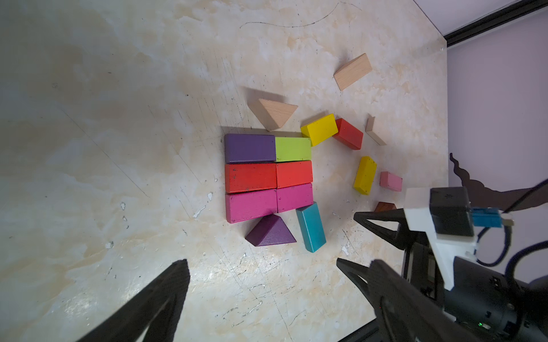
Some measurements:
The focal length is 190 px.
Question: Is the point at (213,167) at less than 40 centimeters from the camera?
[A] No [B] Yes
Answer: [B] Yes

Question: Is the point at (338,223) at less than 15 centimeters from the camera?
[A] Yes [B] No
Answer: [B] No

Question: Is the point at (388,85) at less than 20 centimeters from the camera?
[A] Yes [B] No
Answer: [B] No

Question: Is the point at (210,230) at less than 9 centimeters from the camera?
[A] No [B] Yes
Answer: [A] No

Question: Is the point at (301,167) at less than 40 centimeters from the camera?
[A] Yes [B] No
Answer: [A] Yes

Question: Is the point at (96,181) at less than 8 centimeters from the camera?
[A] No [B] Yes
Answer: [A] No

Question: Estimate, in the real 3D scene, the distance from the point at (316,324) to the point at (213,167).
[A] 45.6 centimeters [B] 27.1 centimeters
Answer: [B] 27.1 centimeters

